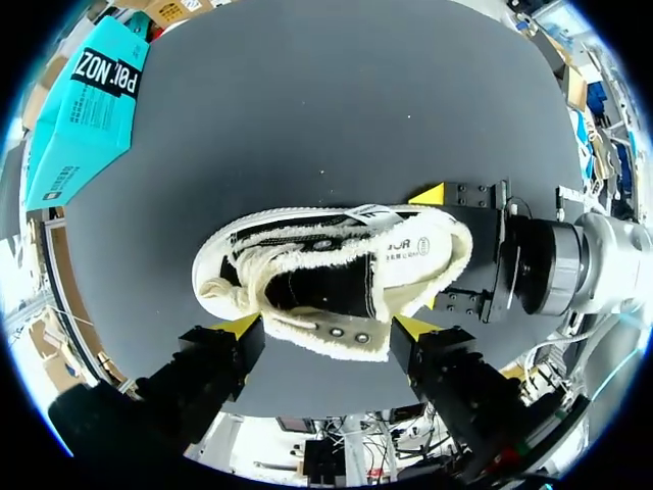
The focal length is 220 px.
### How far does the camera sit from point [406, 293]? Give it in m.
0.172

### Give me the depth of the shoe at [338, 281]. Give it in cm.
13.0

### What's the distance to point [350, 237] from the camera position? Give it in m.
0.140

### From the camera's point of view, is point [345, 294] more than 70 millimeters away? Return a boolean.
true

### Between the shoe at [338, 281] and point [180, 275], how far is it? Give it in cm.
20.8

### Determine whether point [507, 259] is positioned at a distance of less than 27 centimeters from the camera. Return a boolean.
true

